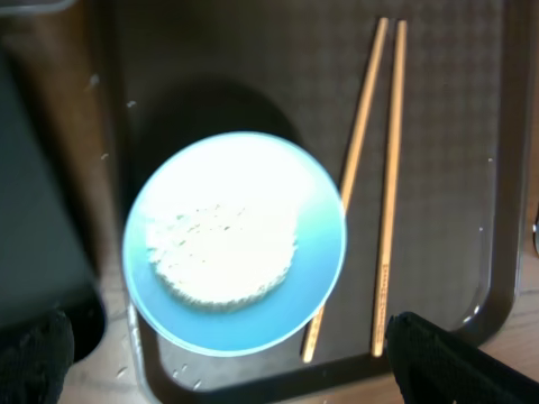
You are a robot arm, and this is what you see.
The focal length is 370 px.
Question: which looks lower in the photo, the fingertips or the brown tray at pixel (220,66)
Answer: the fingertips

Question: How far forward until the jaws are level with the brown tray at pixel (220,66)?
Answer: 16 centimeters

